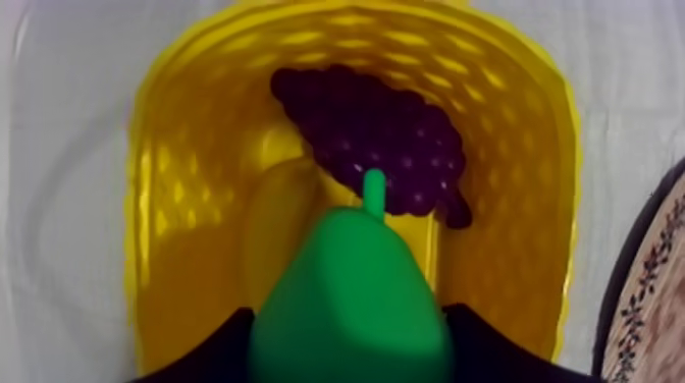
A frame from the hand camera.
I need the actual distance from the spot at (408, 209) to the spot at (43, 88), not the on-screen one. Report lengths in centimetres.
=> roughly 34.6 centimetres
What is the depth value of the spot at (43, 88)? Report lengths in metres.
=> roughly 0.285 metres
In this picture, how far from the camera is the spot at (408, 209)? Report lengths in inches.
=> roughly 8.4 inches
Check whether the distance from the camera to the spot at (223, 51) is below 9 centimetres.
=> no
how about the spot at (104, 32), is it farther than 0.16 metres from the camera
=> yes
